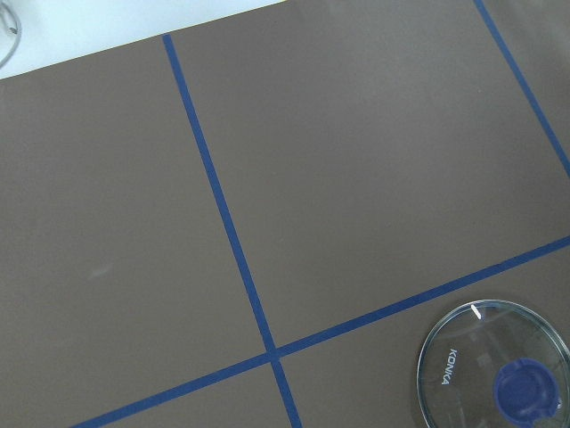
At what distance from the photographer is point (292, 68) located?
1.664 ft

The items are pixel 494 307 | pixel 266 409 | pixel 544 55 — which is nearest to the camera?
pixel 266 409

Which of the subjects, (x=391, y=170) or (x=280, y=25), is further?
(x=280, y=25)

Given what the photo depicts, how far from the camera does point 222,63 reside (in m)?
0.504

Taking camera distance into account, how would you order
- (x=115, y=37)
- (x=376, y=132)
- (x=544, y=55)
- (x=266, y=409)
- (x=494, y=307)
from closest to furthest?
(x=266, y=409) → (x=494, y=307) → (x=376, y=132) → (x=544, y=55) → (x=115, y=37)

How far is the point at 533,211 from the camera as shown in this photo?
1.567 ft

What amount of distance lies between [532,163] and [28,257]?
1.907 ft

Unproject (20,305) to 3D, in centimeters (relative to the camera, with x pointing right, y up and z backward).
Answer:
(-27.6, -9.3, -42.8)

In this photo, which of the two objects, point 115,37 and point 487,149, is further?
point 115,37

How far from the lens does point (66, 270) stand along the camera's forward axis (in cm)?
43.9

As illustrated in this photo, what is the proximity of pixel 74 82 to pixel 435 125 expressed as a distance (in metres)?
0.434

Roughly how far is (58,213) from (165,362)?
0.656 feet

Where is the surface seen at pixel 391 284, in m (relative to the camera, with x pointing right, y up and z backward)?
(0.116, -0.075, -0.451)

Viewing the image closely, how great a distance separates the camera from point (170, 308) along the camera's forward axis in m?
0.435

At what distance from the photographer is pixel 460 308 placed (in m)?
0.445

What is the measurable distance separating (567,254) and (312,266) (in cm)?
29.2

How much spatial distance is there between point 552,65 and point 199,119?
450 mm

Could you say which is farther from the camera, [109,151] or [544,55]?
[544,55]

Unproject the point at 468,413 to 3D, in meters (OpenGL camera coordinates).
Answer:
(0.188, -0.203, -0.423)

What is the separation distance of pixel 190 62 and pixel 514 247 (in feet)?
1.433

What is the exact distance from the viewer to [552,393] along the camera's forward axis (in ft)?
1.241

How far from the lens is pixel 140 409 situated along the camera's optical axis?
1.347 ft

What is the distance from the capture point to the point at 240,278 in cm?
44.5
